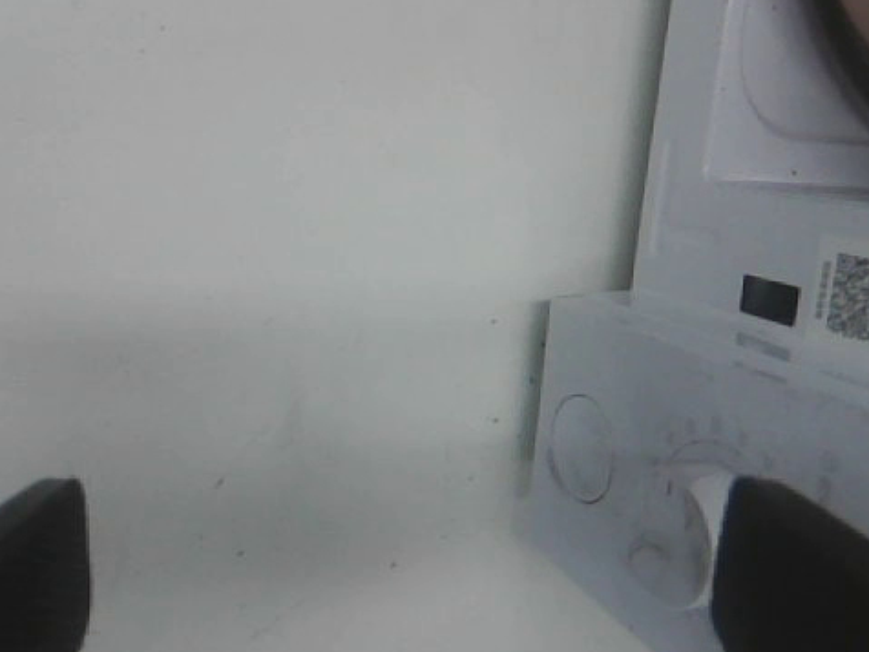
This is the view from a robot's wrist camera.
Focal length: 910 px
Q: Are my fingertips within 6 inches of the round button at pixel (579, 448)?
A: No
